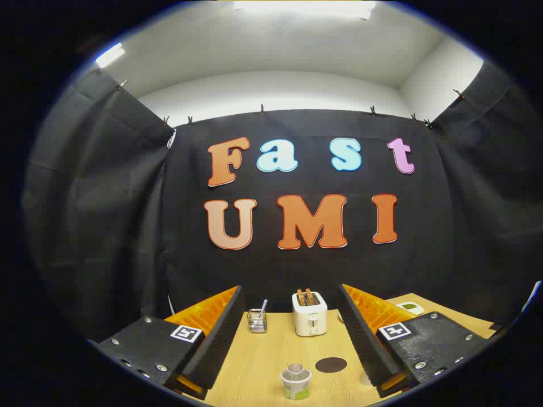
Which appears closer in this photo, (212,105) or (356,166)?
(356,166)

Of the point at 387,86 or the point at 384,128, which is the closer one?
the point at 384,128

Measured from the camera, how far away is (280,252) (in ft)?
2.77

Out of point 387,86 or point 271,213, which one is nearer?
point 271,213

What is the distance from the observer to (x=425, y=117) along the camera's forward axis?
3.741 feet

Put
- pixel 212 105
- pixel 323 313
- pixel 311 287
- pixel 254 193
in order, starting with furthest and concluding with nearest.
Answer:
pixel 212 105
pixel 254 193
pixel 311 287
pixel 323 313

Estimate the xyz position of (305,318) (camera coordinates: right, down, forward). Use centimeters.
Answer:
(10.0, 43.6, 49.4)

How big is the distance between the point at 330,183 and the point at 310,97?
37.55 inches

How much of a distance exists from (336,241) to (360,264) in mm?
191

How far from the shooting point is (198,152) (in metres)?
1.04

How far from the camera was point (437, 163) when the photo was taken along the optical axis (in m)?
0.91

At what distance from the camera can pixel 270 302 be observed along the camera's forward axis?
0.78 m

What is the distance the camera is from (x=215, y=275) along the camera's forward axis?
84.0 centimetres

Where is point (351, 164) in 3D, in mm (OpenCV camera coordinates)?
(431, -252, 927)

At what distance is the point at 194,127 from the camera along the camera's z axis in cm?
111.1

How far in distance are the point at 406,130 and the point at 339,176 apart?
779 millimetres

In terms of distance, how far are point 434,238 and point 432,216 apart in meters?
0.16

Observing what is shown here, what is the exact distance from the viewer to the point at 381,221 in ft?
2.75

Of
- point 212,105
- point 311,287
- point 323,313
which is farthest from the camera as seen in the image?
point 212,105

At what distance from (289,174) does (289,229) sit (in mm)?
320

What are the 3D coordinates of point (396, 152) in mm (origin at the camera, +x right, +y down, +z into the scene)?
(781, -387, 941)

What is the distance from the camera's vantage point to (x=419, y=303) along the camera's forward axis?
0.54 metres

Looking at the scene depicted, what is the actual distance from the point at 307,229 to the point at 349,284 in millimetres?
388
